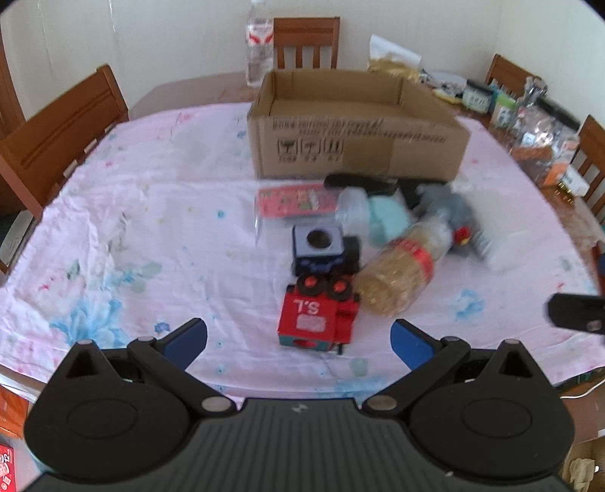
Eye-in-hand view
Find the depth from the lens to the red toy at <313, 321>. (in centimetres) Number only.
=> 17.6
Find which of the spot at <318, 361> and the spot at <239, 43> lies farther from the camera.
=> spot at <239, 43>
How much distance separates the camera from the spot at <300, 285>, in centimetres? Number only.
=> 19.2
